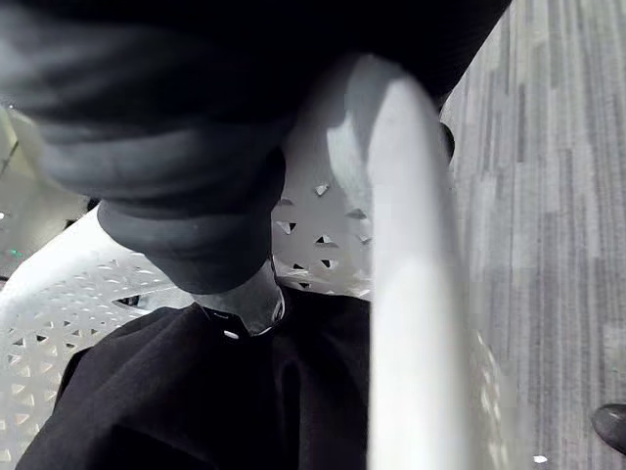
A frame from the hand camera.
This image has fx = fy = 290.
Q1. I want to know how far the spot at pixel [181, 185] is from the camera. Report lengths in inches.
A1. About 2.0 inches.

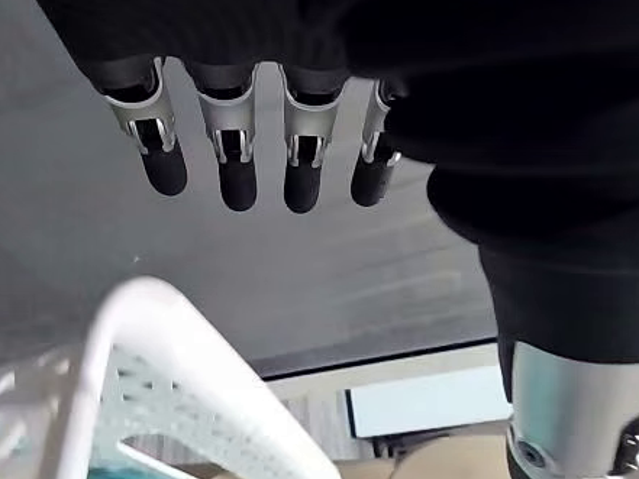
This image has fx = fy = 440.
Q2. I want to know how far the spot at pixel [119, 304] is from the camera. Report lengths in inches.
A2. About 4.2 inches.

